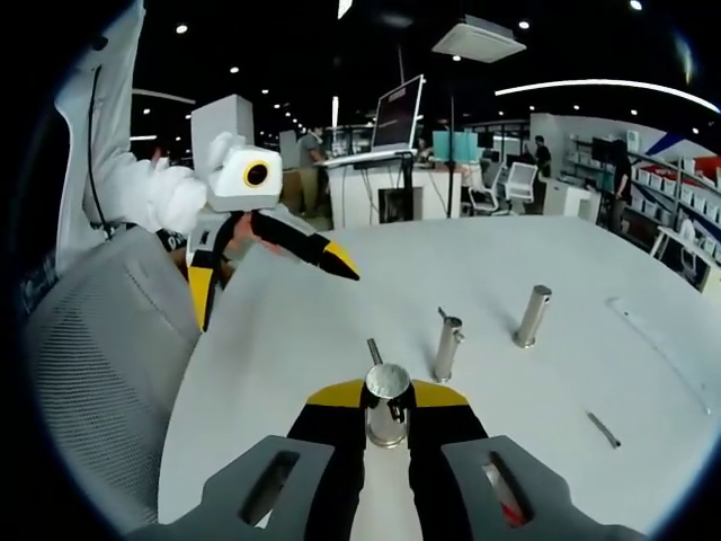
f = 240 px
pixel [336, 316] to pixel [555, 418] depth separation:
14.3 centimetres
more distant: pixel [484, 334] or pixel [402, 95]:
pixel [402, 95]
pixel [211, 177] or pixel [373, 239] farther away:
pixel [373, 239]
lens-to-pixel [503, 144] distance:
423.4 centimetres
Distance (pixel [211, 177], pixel [484, 334]):
32.8 centimetres
